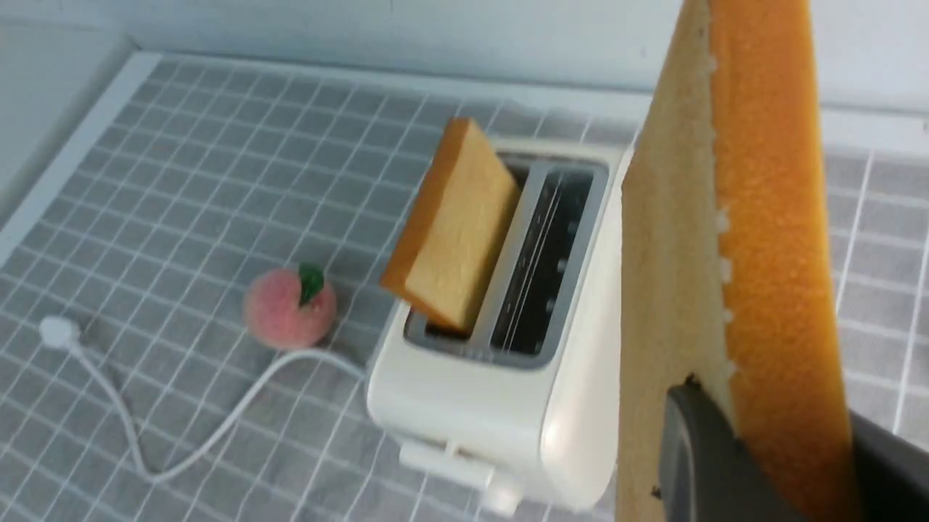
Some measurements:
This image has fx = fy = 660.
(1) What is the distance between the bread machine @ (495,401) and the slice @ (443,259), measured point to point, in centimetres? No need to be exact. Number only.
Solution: 8
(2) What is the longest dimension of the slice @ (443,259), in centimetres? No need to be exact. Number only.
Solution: 11
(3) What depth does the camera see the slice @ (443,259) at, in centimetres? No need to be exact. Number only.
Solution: 36
